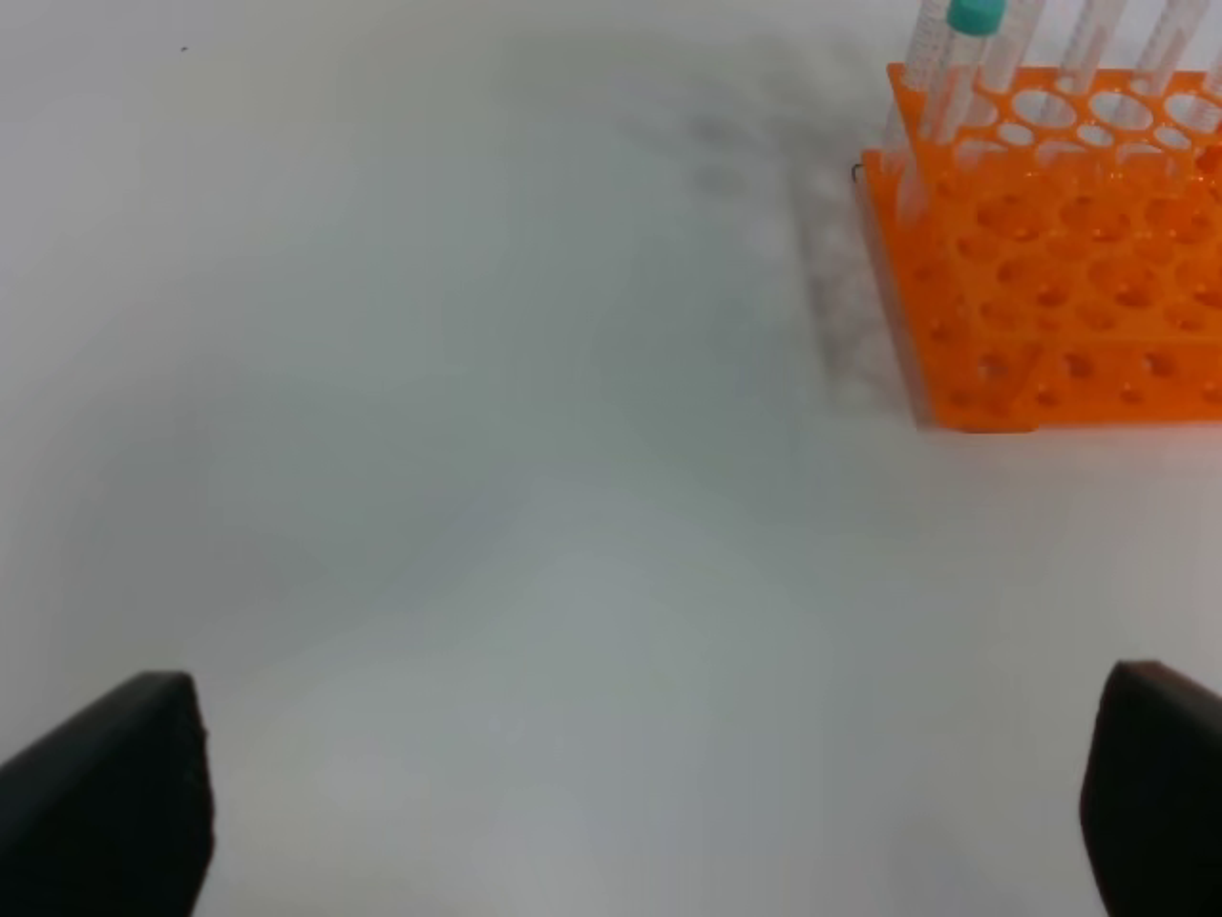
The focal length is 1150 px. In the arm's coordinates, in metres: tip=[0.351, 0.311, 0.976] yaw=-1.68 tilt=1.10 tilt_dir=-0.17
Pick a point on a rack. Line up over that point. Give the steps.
Rack: at (1053, 289)
Where the gripper would land: below the picture
Gap right in the picture ≈ 0.178 m
Gap up in the picture ≈ 0.270 m
Picture right, in the arm's axes = (cos(yaw), sin(yaw)) = (cos(-1.68), sin(-1.68)) = (-0.109, -0.994)
Picture up, in the arm's axes = (-sin(yaw), cos(yaw)) = (0.994, -0.109)
Move = gap right × picture right + gap up × picture up = 0.178 × (-0.109, -0.994) + 0.270 × (0.994, -0.109) = (0.249, -0.206) m
Goal = tip + move = (0.351, 0.311) + (0.249, -0.206) = (0.600, 0.105) m
Length of the move = √(0.249² + (-0.206)²) = 0.323 m
Already lined up (within 0.02 m)? 0.323 ≥ 0.02, so no
